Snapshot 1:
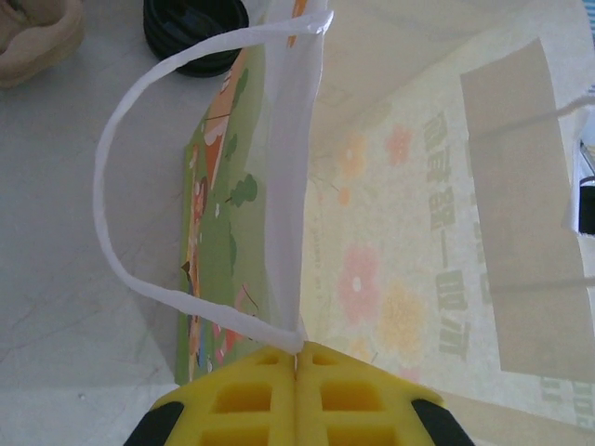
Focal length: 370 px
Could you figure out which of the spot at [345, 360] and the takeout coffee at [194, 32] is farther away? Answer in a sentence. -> The takeout coffee at [194, 32], it's more distant.
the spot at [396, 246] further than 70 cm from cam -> No
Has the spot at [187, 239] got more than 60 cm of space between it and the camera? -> No
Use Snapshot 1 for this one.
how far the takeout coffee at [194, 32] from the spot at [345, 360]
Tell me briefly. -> Just about 33.5 cm.
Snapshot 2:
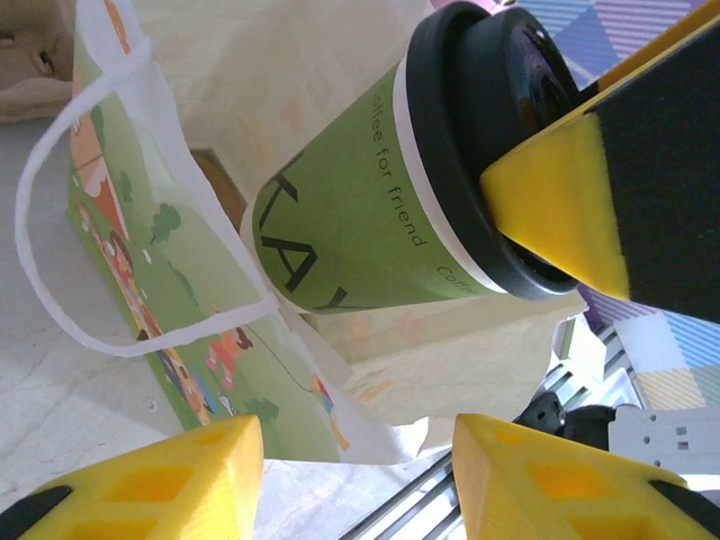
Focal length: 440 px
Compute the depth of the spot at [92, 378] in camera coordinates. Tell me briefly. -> 31.0 cm or so.
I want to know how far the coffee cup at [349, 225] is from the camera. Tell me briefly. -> 12.9 cm from the camera.
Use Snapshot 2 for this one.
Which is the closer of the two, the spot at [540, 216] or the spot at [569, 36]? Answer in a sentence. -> That would be the spot at [540, 216].
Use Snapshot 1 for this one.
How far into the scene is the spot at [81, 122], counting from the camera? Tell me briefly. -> Estimated at 30.3 cm.
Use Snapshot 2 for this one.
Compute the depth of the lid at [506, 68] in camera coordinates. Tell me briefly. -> 9.8 cm, roughly.
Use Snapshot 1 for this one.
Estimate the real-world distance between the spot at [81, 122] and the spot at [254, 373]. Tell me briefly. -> Around 30.8 cm.
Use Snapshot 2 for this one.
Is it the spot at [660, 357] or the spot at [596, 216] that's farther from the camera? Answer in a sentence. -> The spot at [660, 357] is further.
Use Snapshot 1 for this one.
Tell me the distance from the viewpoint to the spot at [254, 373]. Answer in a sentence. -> It's about 7.3 cm away.
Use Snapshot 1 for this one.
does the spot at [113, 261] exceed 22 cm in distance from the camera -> Yes
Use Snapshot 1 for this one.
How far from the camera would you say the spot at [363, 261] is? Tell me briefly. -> About 32.1 cm from the camera.
